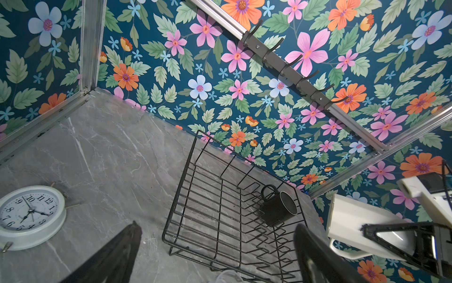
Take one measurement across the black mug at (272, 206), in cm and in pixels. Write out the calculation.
Physical size ~ 12.1 cm
Opposite edges: (260, 217), (287, 194)
Size in pixels = sqrt((287 - 260)**2 + (217 - 194)**2) = 35 px
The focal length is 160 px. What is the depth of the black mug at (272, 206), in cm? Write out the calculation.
Distance from the camera = focal length * physical size / size in pixels = 160 * 12.1 / 35 = 55.3 cm
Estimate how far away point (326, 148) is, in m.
0.757
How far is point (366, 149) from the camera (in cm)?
75.2
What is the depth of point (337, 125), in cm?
68.2
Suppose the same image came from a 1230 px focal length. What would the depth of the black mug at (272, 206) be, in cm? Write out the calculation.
Distance from the camera = focal length * physical size / size in pixels = 1230 * 12.1 / 35 = 425.2 cm
